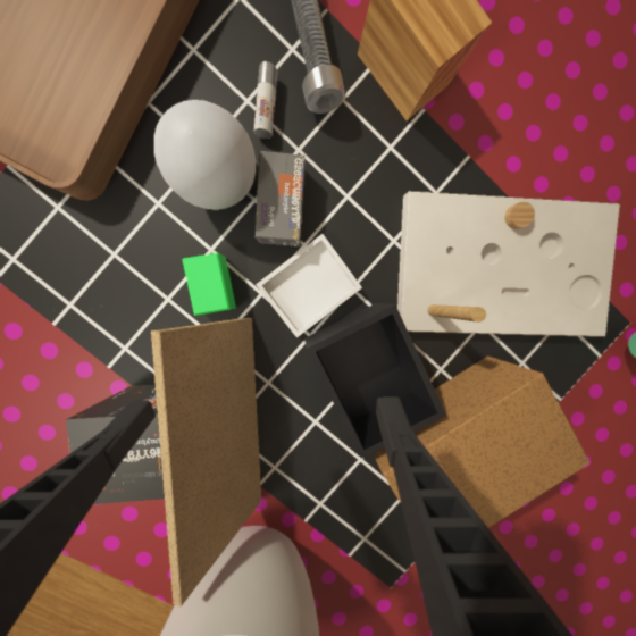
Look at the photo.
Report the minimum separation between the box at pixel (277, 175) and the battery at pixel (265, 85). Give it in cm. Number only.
2.1
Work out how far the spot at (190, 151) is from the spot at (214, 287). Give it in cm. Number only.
9.1
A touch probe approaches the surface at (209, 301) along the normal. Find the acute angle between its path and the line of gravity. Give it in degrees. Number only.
0
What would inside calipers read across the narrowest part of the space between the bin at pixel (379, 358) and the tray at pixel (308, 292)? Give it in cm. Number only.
0.6
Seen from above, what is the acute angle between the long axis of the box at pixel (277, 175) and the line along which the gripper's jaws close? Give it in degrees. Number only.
85
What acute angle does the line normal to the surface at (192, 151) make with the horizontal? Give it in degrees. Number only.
70
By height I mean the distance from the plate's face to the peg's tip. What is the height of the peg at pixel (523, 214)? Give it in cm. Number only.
0.7
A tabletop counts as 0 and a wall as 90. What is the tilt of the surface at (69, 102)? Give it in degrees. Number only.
0
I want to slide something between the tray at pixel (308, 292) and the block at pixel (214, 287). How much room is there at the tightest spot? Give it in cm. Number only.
2.2
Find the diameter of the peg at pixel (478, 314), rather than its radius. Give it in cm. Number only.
1.0
